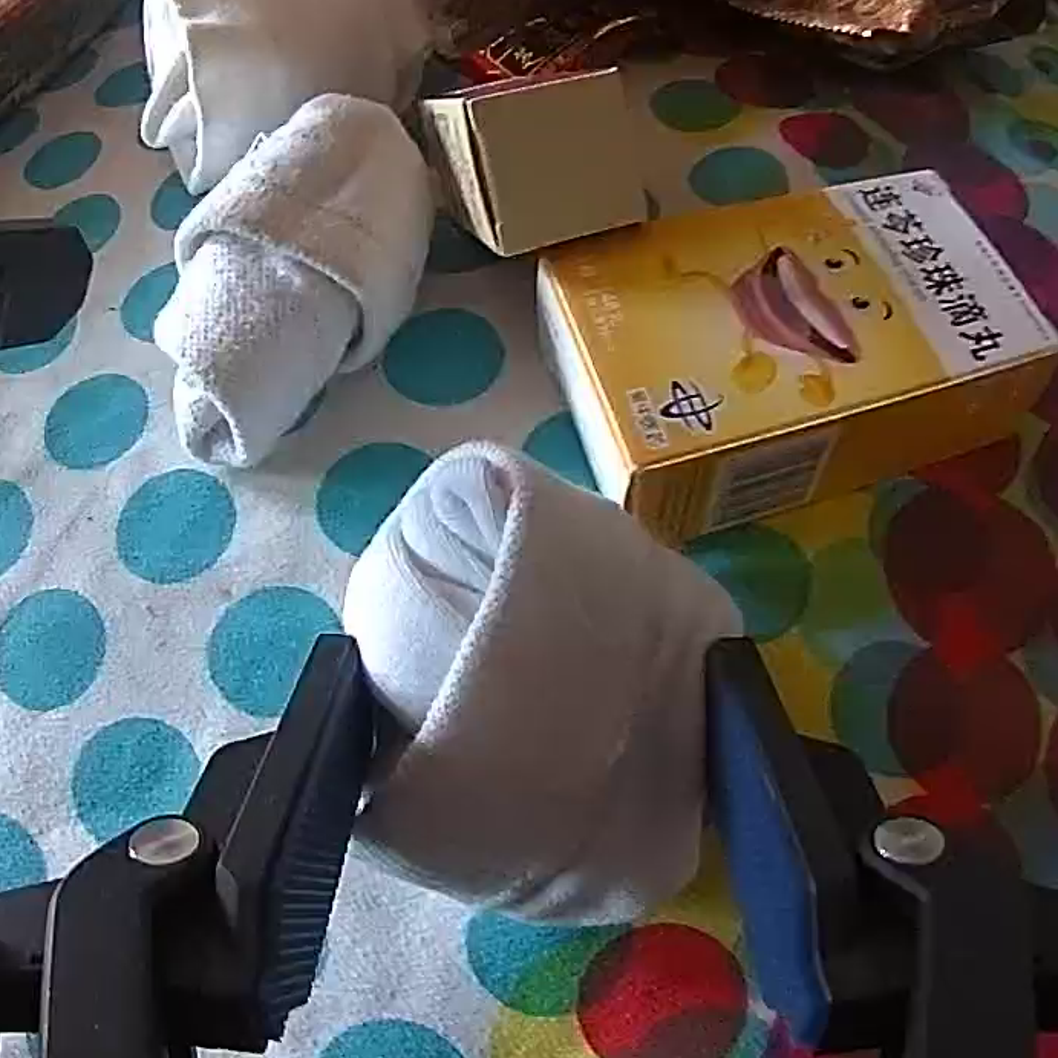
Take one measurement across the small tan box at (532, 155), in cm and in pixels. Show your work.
Real span ≈ 2.9 cm
Edges: (516, 80), (552, 243)
Apparent span = √((552 - 516)² + (243 - 80)²) = 167 px
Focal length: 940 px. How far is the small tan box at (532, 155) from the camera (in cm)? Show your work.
Depth = focal length · real span / apparent span = 940 · 2.9 / 167 = 16.3 cm
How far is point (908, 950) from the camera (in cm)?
6.5
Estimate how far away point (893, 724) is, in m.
0.145
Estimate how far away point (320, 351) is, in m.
0.172
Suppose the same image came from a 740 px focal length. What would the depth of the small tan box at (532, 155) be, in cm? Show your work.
Depth = focal length · real span / apparent span = 740 · 2.9 / 167 = 12.9 cm
